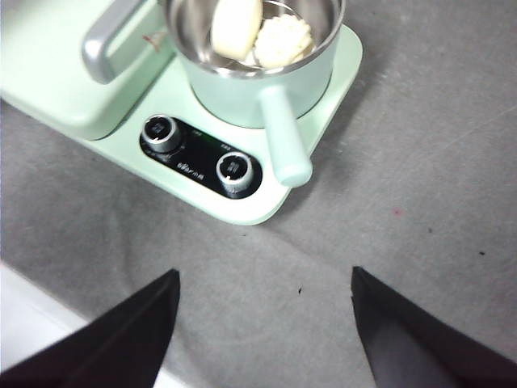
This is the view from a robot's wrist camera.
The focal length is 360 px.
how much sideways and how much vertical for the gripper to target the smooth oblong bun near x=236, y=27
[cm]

Slide 2.6 cm left and 9.2 cm up.

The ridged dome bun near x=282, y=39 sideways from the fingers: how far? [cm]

Around 1.5 cm right.

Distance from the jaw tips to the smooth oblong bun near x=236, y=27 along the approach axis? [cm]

Looks like 25.0 cm.

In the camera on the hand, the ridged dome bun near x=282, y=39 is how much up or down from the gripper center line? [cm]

Roughly 8.2 cm up.

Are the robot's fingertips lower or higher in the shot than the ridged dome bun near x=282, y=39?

The robot's fingertips are lower in the shot.

